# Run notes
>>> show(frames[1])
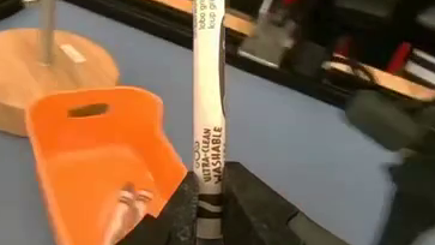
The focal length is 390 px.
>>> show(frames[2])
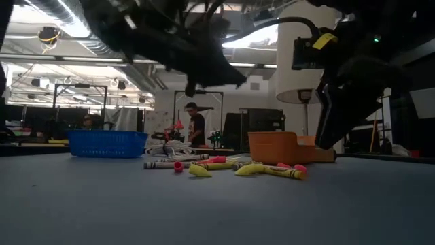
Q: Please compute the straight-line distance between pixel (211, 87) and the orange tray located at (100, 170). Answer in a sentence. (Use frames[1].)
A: The direct distance between pixel (211, 87) and the orange tray located at (100, 170) works out to 22.7 cm.
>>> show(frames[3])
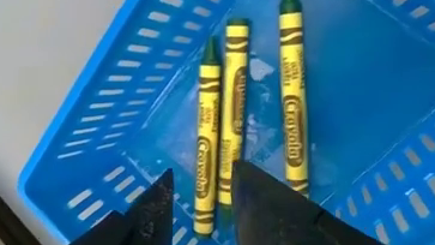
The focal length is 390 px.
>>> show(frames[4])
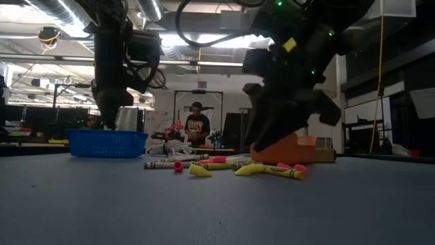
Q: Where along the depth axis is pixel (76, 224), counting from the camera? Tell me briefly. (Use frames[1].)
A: The distance from the camera to pixel (76, 224) is 25.5 cm.
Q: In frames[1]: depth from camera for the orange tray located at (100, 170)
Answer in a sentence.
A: The range from the camera to the orange tray located at (100, 170) is 30.0 cm.
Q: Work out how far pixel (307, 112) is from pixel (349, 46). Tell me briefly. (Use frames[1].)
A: The estimated distance from pixel (349, 46) to pixel (307, 112) is 10.0 cm.
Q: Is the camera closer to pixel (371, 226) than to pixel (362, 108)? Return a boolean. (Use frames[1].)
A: False
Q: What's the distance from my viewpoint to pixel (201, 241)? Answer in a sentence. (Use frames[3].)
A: Seen from the camera, pixel (201, 241) lies at a depth of 18.3 cm.
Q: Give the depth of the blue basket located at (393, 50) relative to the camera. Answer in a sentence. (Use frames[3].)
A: The blue basket located at (393, 50) appears at a camera distance of 15.2 cm.
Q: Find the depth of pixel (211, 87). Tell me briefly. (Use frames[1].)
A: The distance between the lens and pixel (211, 87) is 9.7 cm.
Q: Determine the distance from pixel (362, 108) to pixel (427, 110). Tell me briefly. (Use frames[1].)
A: As the crow flies, pixel (362, 108) to pixel (427, 110) is 32.9 cm.
